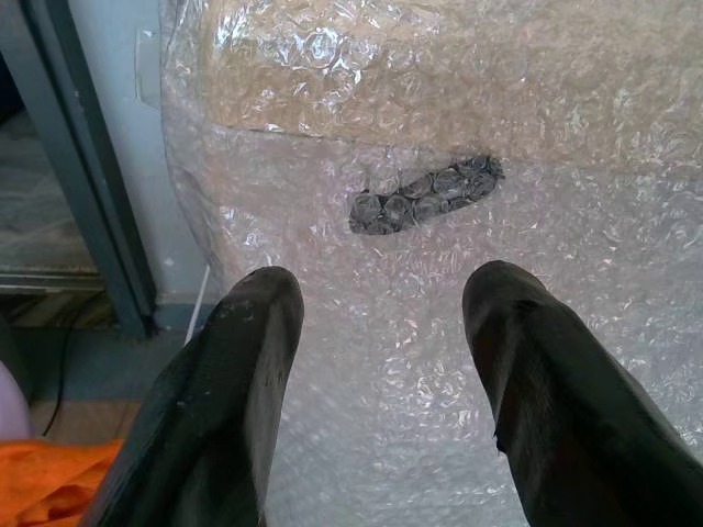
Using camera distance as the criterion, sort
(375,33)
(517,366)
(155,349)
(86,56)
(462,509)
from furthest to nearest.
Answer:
1. (155,349)
2. (86,56)
3. (462,509)
4. (375,33)
5. (517,366)

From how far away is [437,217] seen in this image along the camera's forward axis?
17.0 cm

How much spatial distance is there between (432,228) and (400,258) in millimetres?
18

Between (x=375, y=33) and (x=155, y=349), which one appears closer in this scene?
(x=375, y=33)

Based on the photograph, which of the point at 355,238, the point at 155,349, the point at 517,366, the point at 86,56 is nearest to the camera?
the point at 517,366

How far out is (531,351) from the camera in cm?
6.9

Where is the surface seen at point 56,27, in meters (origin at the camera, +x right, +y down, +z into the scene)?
(-0.395, -0.309, 0.586)

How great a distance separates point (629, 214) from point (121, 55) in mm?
716

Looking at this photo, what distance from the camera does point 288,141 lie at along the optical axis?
0.528 feet

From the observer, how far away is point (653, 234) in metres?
0.167

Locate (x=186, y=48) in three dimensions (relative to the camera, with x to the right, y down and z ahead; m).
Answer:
(-0.057, -0.072, 0.150)

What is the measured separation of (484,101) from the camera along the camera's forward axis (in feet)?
0.484

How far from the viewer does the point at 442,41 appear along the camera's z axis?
0.140 metres

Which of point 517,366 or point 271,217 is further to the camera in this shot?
point 271,217

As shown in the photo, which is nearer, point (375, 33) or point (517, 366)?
point (517, 366)

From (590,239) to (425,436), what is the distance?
13.4 cm

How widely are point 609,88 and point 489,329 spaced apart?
10.5 centimetres

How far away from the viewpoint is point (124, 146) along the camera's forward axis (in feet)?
2.423

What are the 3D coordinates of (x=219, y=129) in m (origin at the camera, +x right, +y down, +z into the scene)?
(-0.050, -0.049, 0.163)

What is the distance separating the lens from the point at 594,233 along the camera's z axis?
0.169m

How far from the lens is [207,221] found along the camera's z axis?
194 millimetres

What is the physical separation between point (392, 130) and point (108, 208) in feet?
2.413

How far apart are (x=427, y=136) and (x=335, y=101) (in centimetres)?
3.4
